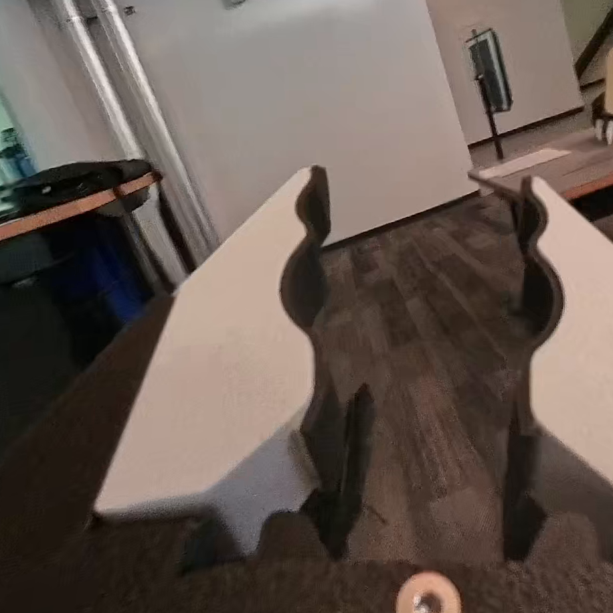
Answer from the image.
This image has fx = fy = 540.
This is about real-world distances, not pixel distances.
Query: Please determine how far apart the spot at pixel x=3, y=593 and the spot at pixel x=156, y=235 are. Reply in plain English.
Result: As the crow flies, the spot at pixel x=3, y=593 to the spot at pixel x=156, y=235 is 14.8 feet.
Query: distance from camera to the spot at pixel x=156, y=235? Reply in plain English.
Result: The depth of the spot at pixel x=156, y=235 is 14.5 feet.
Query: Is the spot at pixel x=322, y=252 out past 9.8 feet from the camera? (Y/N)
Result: Y
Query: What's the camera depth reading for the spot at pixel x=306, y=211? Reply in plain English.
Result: The spot at pixel x=306, y=211 is at a depth of 0.4 feet.
